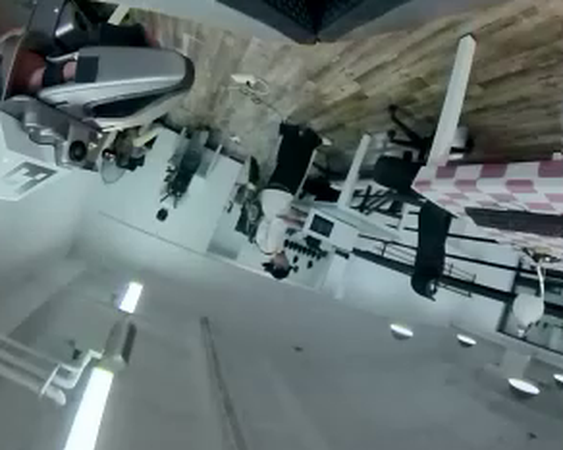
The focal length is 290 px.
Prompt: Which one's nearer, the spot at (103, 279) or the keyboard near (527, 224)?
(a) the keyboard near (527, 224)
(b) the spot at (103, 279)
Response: (a) the keyboard near (527, 224)

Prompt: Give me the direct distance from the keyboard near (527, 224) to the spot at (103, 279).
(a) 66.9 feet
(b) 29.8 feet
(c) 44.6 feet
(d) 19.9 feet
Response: (d) 19.9 feet

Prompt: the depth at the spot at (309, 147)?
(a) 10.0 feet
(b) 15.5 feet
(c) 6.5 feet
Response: (a) 10.0 feet

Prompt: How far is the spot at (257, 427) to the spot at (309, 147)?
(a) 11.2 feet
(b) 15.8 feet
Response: (a) 11.2 feet

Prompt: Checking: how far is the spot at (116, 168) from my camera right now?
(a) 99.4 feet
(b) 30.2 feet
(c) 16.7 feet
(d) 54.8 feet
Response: (c) 16.7 feet

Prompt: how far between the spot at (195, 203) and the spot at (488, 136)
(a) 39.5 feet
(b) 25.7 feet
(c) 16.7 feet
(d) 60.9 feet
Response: (c) 16.7 feet

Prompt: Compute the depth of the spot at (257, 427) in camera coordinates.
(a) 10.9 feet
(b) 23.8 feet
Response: (a) 10.9 feet

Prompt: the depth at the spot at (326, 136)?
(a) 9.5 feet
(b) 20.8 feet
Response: (a) 9.5 feet

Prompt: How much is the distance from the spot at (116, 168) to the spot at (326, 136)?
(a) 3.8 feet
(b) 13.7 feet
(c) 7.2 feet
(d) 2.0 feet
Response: (b) 13.7 feet

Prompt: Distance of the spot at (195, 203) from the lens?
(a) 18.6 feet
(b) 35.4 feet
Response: (a) 18.6 feet

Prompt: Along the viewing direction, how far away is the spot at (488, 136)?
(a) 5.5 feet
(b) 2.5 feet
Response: (a) 5.5 feet

